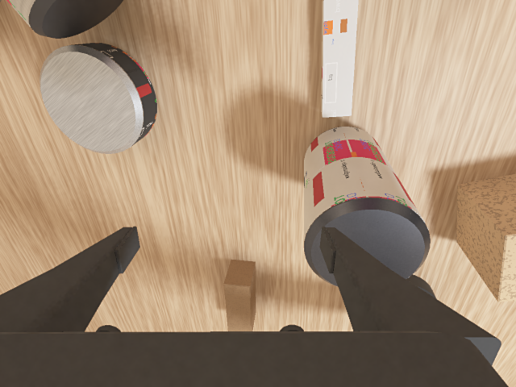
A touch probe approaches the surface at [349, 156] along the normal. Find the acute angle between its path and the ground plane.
0 degrees.
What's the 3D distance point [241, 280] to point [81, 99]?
22 centimeters.
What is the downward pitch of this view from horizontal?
58 degrees.
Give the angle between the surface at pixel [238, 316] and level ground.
0 degrees.
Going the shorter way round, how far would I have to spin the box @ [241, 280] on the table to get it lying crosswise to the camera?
90 degrees.
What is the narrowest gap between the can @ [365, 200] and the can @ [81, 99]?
14 centimeters.
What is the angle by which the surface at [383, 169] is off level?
90 degrees.
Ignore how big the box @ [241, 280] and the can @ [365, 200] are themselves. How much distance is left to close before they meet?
12 centimeters.
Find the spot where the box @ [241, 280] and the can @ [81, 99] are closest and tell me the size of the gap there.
16 centimeters.
